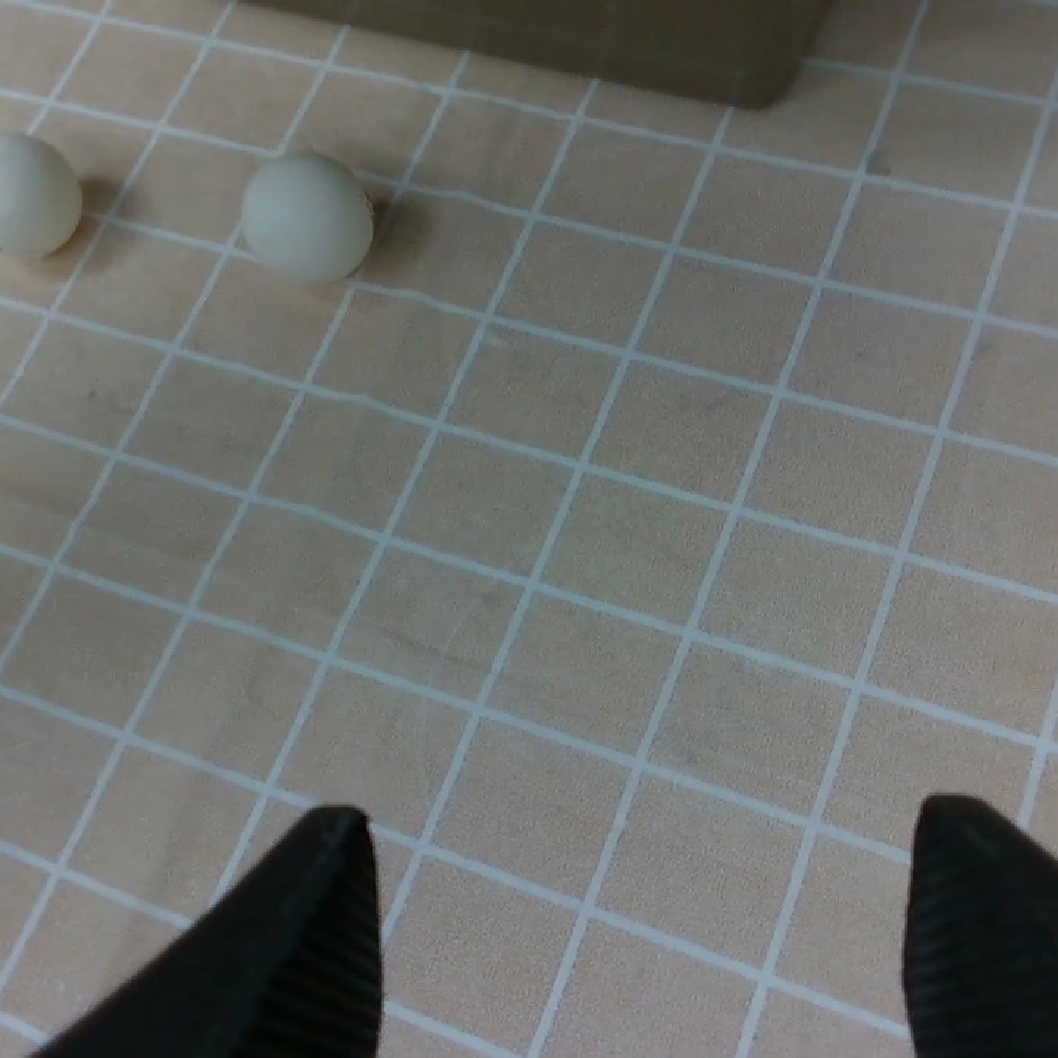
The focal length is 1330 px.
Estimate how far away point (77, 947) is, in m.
0.360
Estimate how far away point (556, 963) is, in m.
0.340
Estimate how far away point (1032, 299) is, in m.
0.385
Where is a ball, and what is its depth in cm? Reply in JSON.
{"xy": [12, 178], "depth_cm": 42.1}
